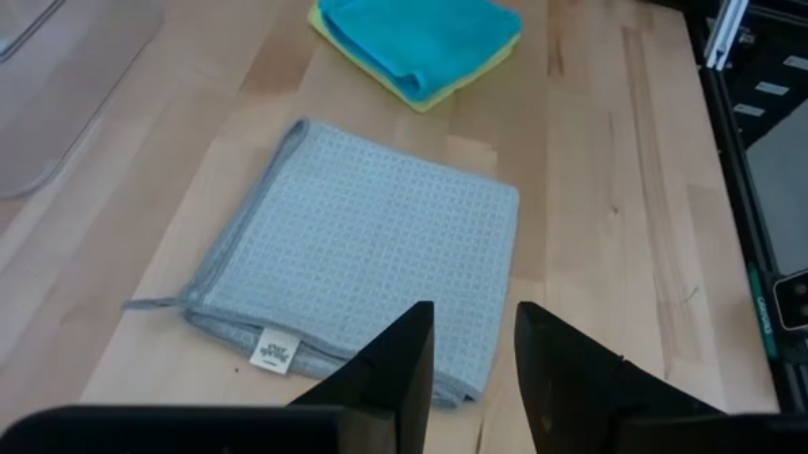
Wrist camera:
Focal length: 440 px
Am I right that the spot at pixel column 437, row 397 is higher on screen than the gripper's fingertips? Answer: no
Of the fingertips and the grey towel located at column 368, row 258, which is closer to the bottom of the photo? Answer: the fingertips
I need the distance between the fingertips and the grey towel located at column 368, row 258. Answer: about 22.6 centimetres
